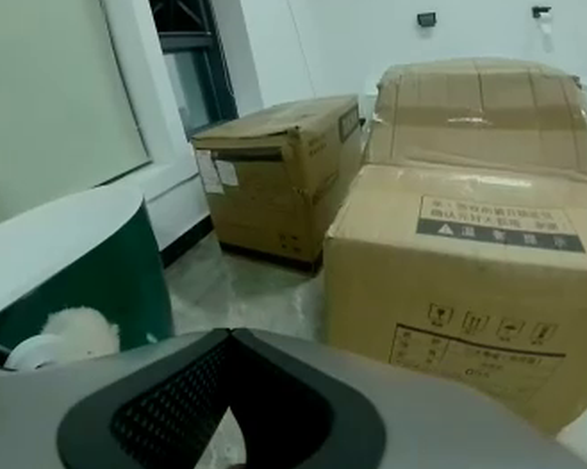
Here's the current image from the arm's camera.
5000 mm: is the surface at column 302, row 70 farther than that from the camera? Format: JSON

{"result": false}

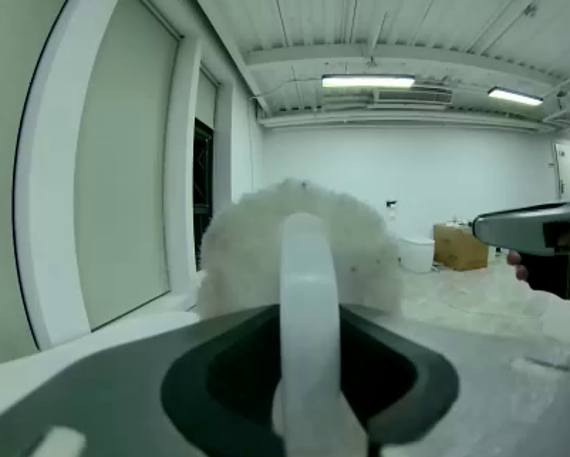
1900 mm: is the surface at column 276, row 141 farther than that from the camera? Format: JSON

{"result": true}

